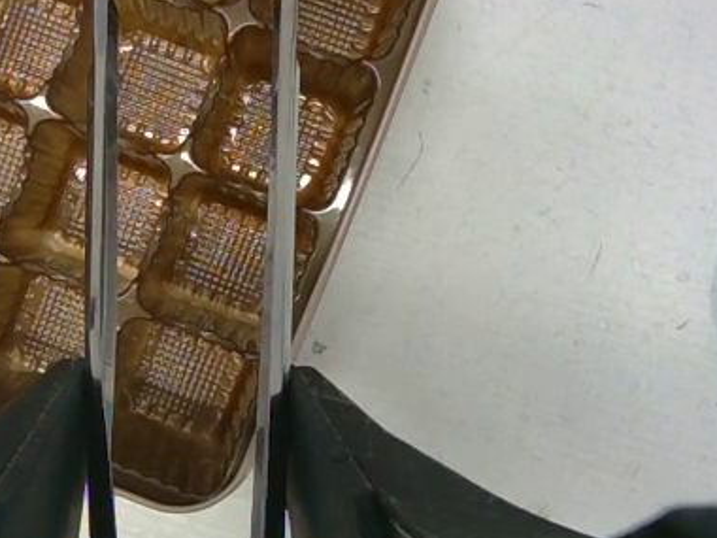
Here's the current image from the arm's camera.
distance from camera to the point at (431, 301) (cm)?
About 28.3 cm.
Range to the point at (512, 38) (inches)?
About 11.1 in.
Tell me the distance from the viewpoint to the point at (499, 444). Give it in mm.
About 288 mm.
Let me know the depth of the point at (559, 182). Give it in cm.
About 28.7 cm.
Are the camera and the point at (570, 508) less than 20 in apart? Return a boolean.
True
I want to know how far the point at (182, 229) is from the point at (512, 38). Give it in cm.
About 12.5 cm.
